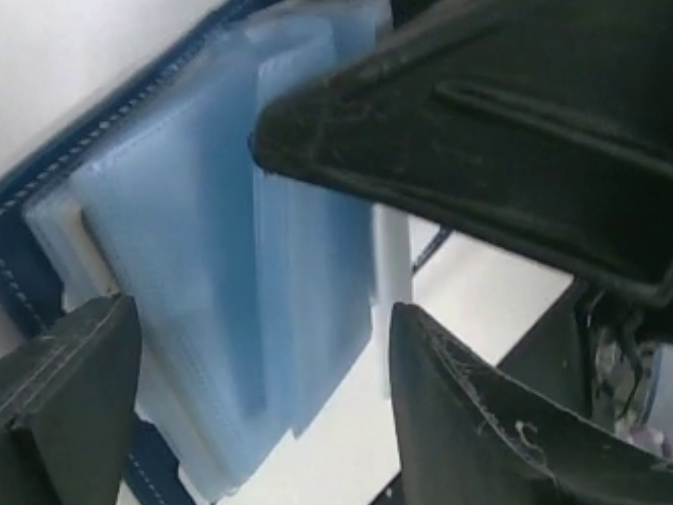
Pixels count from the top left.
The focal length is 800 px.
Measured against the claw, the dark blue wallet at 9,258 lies left.
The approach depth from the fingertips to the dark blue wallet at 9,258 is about 0.010 m.
